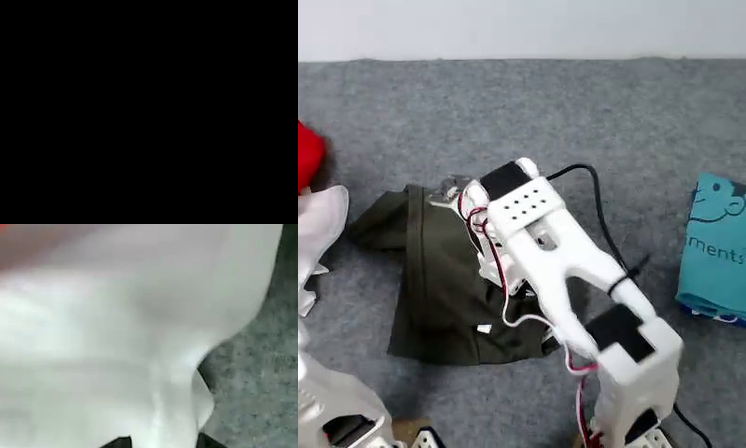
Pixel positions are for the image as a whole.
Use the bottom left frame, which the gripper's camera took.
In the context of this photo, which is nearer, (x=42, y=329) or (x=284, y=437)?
(x=42, y=329)

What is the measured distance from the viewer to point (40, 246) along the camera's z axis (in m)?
0.156

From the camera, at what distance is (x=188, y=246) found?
144 millimetres

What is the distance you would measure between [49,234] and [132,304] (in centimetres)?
5.0

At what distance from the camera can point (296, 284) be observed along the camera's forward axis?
0.176m

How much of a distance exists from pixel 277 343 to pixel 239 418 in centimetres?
3.8

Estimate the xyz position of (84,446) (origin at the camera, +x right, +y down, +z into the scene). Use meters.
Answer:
(-0.020, 0.035, 0.133)

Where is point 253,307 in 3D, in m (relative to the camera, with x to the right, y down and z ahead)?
(0.035, -0.010, 0.144)

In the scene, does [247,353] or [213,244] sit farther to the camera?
[247,353]

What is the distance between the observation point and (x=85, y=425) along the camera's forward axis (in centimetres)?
13.4

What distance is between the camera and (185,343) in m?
0.149

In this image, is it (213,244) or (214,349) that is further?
(214,349)

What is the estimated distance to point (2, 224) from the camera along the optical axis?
12.6cm

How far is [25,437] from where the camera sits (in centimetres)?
12.1

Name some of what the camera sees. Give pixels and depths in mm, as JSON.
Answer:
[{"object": "white shirt", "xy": [74, 366], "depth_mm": 136}]

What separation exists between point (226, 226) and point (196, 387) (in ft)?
0.210

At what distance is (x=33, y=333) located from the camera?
12.9 cm
